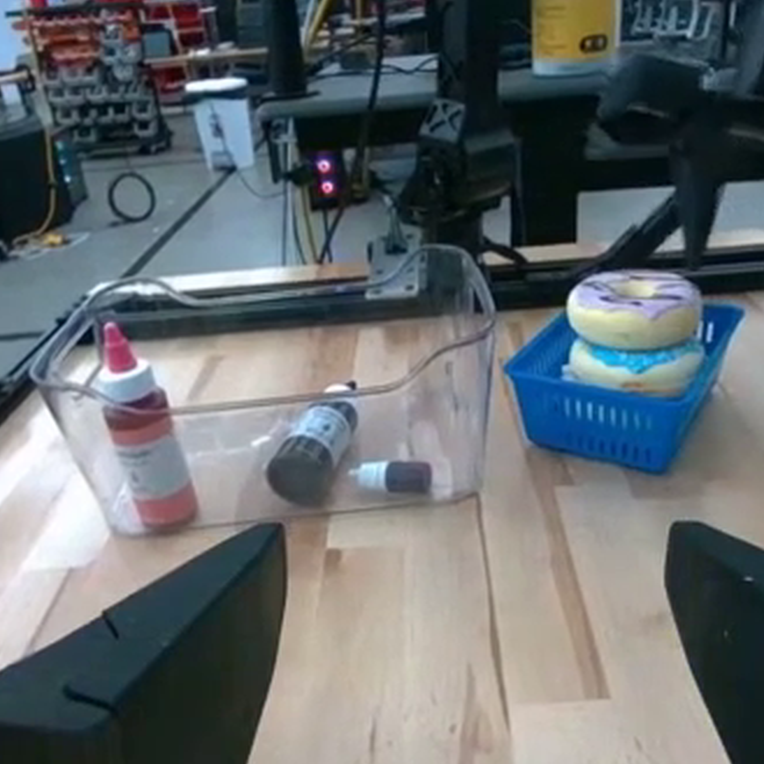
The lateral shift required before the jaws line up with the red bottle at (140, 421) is 157 mm to the left.
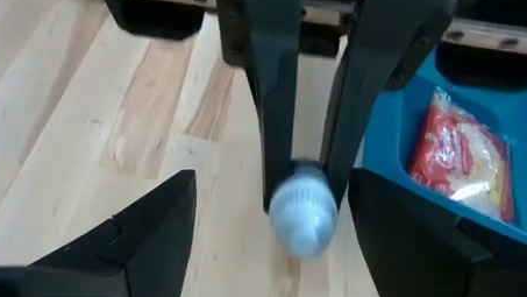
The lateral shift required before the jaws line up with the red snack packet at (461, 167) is 187 mm to the right.
